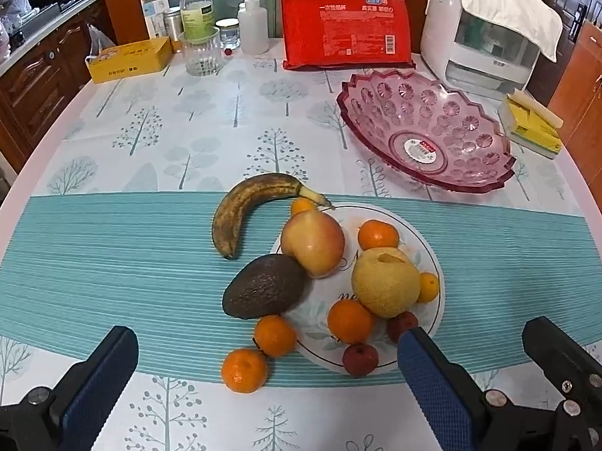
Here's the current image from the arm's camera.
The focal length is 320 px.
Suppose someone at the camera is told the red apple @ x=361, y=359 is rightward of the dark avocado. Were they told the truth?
yes

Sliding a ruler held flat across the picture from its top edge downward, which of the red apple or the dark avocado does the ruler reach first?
the dark avocado

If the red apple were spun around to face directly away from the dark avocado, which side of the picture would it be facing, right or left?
right

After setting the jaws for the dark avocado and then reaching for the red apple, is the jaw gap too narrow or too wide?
too wide

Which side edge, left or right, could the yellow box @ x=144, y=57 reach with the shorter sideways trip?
left

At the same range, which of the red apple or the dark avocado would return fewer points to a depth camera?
the red apple

